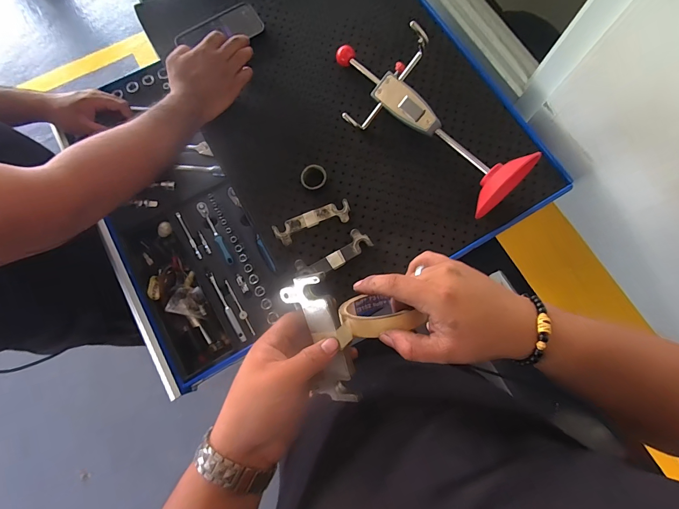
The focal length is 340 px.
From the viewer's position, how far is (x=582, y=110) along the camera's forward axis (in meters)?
0.520

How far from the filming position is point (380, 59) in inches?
23.46

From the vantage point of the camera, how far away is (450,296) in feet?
0.913

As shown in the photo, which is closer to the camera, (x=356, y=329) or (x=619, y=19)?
(x=356, y=329)

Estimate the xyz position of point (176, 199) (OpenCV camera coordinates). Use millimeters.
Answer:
(-295, -100, 618)

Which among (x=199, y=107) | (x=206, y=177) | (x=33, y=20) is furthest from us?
(x=33, y=20)

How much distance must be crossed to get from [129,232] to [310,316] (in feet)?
1.555

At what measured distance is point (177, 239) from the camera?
0.607 metres

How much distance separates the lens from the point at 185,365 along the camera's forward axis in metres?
0.562

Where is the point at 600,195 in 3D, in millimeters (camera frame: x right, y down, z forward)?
(432, -98, 564)

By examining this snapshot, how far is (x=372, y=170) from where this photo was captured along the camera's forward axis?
549 mm

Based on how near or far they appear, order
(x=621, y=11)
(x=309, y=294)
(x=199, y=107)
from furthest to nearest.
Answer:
1. (x=199, y=107)
2. (x=621, y=11)
3. (x=309, y=294)

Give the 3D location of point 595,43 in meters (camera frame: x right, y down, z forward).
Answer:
(0.348, -0.287, 0.463)

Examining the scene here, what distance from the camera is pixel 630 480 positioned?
0.205 meters

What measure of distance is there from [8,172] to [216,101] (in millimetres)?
304

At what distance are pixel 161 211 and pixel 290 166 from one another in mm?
260

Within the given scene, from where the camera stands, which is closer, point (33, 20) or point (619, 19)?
point (619, 19)

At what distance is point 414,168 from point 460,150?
0.251 ft

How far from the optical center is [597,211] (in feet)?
1.917

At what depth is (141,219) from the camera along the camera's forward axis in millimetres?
620

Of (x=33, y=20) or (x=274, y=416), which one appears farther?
(x=33, y=20)

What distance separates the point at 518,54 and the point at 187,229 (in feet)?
2.301

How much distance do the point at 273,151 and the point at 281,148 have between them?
14 millimetres
